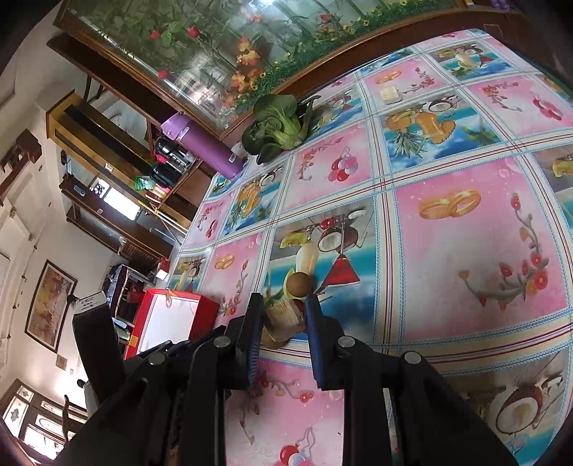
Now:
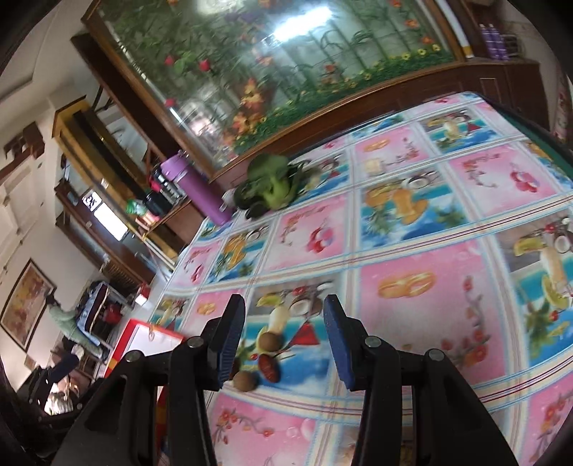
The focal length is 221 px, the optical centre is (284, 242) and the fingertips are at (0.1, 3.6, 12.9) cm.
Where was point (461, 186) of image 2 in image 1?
[486, 108]
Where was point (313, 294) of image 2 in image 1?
[344, 224]
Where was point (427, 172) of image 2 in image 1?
[447, 96]
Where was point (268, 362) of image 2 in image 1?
[299, 309]
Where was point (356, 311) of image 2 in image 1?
[398, 238]
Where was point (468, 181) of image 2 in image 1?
[492, 104]
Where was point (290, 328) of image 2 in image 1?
[322, 266]
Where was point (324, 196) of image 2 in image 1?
[340, 128]
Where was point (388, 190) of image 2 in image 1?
[410, 115]
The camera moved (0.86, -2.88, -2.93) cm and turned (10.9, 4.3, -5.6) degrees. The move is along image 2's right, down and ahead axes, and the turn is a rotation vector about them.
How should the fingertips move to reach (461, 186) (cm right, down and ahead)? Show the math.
Match in image 1: (486, 108)
Lens distortion: too large to triangulate
Depth by eye ≈ 19.5 cm
Right of the camera ≈ 21.2 cm
Down from the camera ≈ -6.7 cm
Offset = (right, down, depth) - fingertips = (21.2, -6.7, 19.5) - (0.1, 3.6, 12.9) = (21.1, -10.3, 6.6) cm
Would the fingertips close on that exact spot? no
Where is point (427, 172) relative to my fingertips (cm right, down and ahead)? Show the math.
Match in image 1: (447, 96)
Lens distortion: too large to triangulate
Depth by eye ≈ 24.6 cm
Right of the camera ≈ 19.6 cm
Down from the camera ≈ -9.6 cm
Offset = (right, down, depth) - fingertips = (19.6, -9.6, 24.6) - (0.1, 3.6, 12.9) = (19.5, -13.2, 11.7) cm
Would the fingertips close on that exact spot? no
